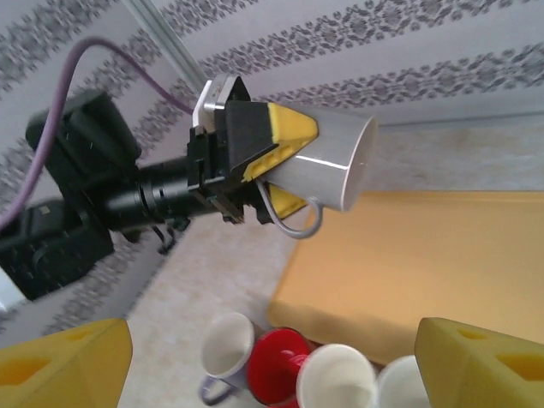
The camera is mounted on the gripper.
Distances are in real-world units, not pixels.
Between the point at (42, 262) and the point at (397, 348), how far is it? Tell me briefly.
Somewhere around 392 mm.
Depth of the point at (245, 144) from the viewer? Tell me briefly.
Approximately 239 mm.
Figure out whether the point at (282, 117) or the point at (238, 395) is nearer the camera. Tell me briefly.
the point at (282, 117)
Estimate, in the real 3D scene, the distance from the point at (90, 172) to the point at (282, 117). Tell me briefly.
Somewhere around 152 mm.
